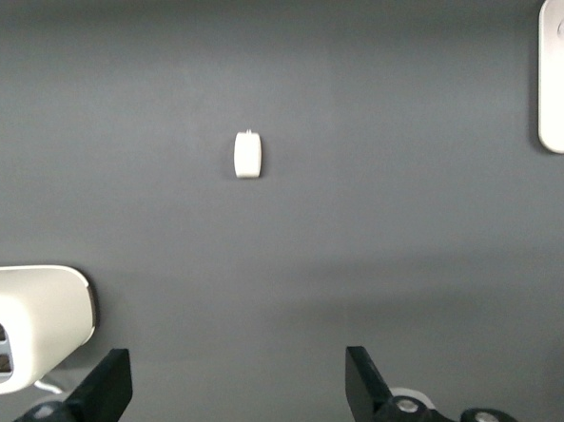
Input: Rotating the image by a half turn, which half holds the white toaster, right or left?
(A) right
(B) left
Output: (A)
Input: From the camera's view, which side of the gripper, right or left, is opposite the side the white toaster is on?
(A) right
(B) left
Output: (A)
